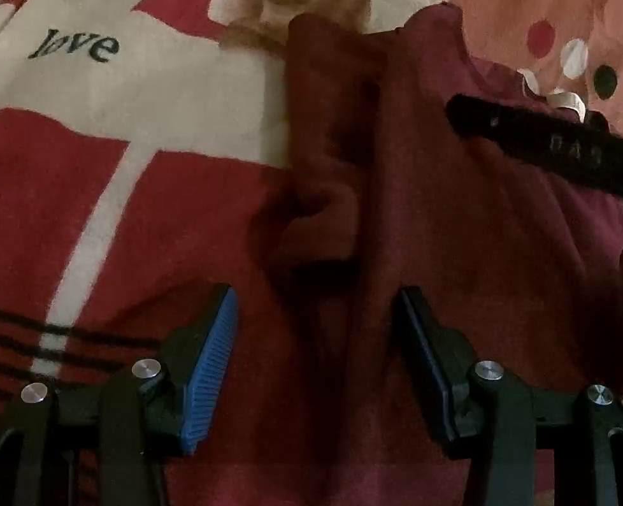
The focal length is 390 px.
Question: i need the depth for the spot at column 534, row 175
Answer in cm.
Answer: That's 15.8 cm.

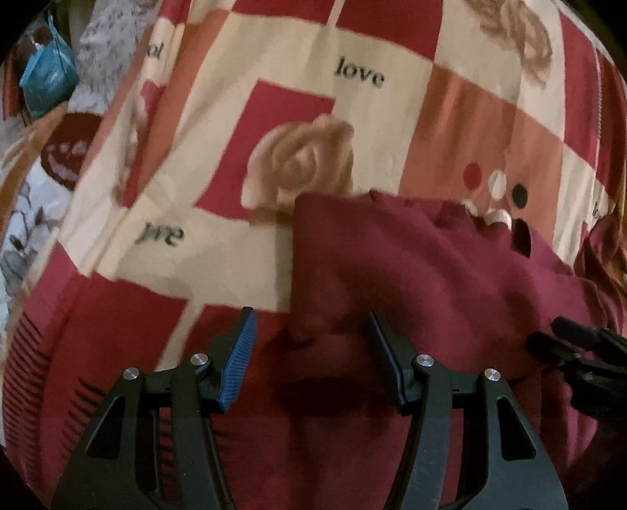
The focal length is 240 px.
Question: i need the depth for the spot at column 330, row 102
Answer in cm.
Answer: That's 21.1 cm.

